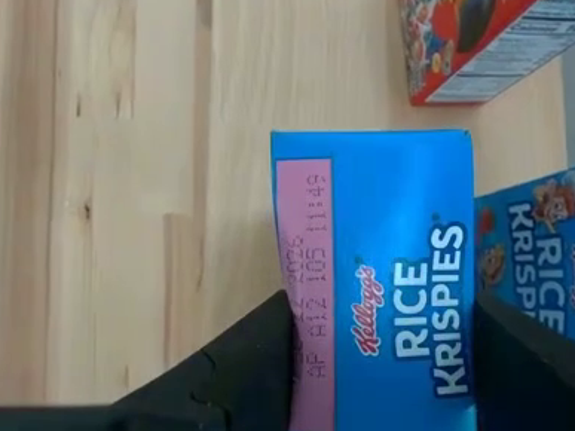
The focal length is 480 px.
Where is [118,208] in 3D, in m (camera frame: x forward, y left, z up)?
(0.364, 0.123, 0.005)

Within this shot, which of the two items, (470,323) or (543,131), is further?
(543,131)

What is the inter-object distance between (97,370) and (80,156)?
0.506 feet

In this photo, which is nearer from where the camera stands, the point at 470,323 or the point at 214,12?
the point at 470,323

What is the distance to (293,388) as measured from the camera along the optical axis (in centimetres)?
9.3

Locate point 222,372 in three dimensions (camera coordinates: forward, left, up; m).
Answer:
(0.067, 0.009, -0.022)

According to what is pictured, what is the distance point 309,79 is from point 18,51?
246 millimetres

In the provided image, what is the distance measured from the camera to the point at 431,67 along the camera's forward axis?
0.22 meters

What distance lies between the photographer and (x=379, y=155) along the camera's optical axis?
0.10 m

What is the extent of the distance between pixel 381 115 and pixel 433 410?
17.9cm

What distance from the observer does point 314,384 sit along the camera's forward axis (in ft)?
0.30

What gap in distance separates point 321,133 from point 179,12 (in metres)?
0.34

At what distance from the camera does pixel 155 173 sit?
0.37m

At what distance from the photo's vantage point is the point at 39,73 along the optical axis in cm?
36.7

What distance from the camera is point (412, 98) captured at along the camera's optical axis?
243mm

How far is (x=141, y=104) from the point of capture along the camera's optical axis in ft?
1.23

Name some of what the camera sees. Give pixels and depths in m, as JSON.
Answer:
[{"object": "narrow printed panel", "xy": [372, 404], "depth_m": 0.091}, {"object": "shelf board", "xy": [121, 137], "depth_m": 0.371}]

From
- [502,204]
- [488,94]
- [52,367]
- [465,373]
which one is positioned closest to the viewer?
[465,373]
